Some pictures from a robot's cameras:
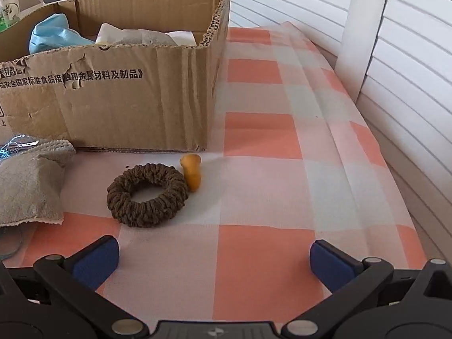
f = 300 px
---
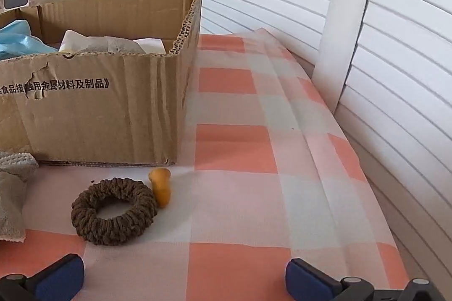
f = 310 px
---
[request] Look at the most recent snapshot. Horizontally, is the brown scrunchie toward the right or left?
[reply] Left.
